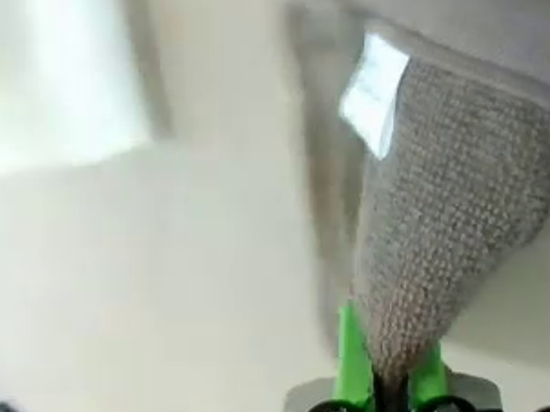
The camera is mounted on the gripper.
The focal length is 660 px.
Looking at the surface at <144, 392> and the surface at <115, 168>, the one further back is the surface at <144, 392>.
The actual distance between the surface at <115, 168> and the surface at <121, 44> is close to 78 mm.
The distance between the lens and the surface at <121, 44> is 293 mm.
In camera coordinates, the surface at <37, 157> has a depth of 303 mm.
Seen from the camera, the surface at <272, 321> lies at a depth of 323 mm.
The real-world distance between the surface at <330, 137> and the surface at <37, 157> is approximately 143 mm.
The image puts the surface at <141, 104> at a depth of 307 mm.
The distance between the lens and the surface at <330, 137> is 252 mm.
